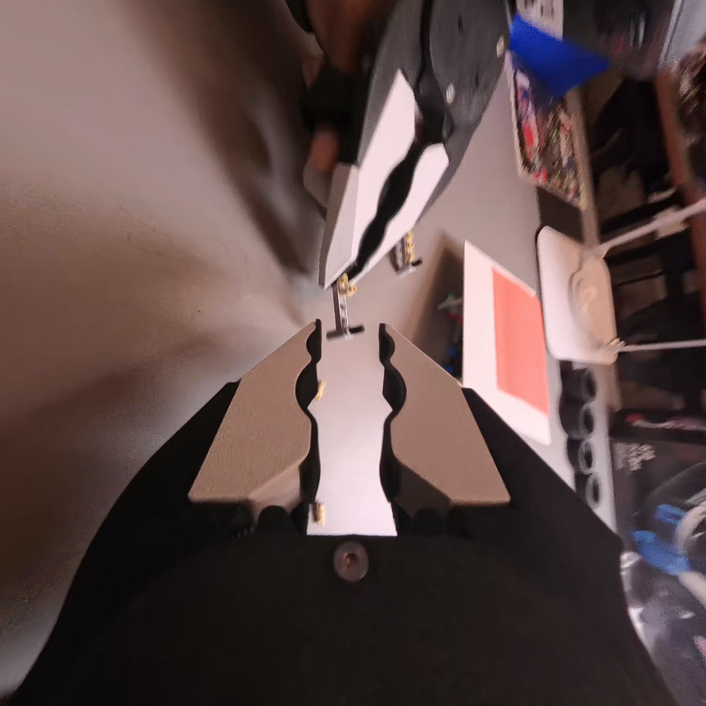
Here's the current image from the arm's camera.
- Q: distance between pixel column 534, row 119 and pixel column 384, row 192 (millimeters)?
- 398mm
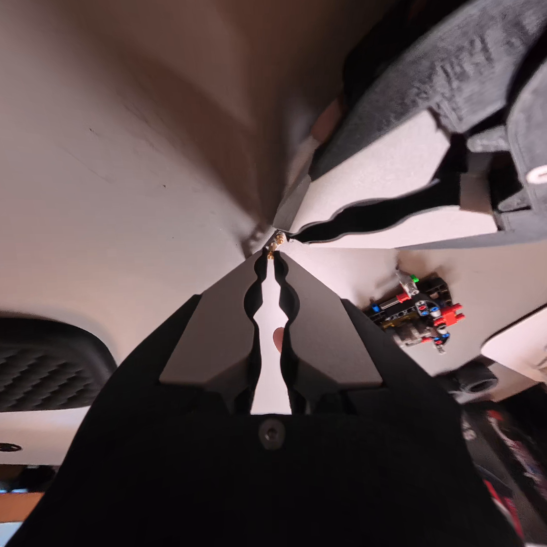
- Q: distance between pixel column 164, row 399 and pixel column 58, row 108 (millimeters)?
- 143mm
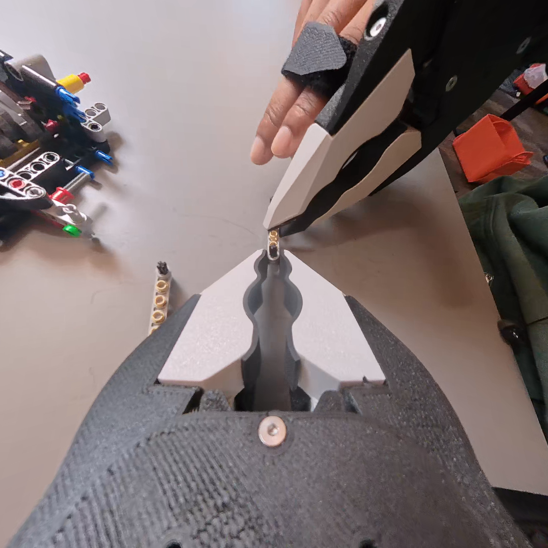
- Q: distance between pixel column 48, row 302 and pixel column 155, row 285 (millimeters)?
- 52mm
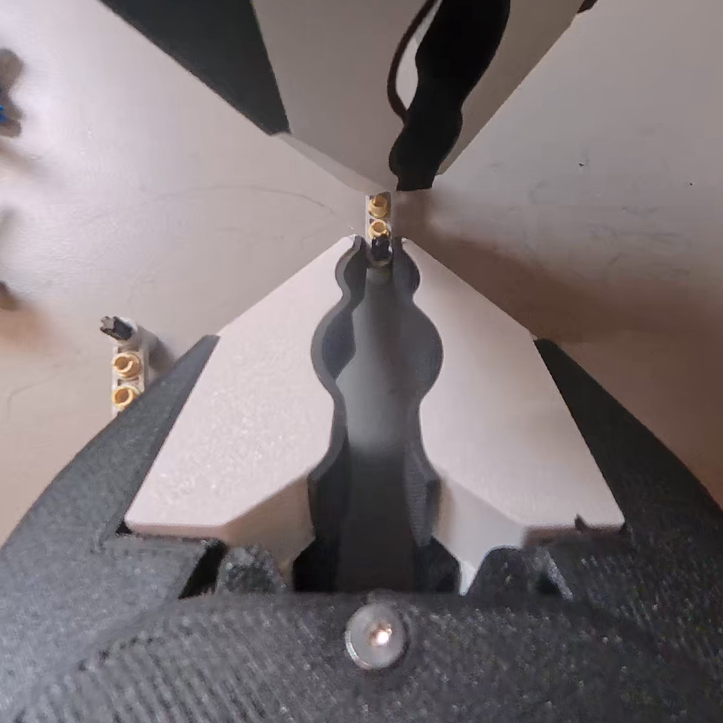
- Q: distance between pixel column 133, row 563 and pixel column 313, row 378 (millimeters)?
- 36mm
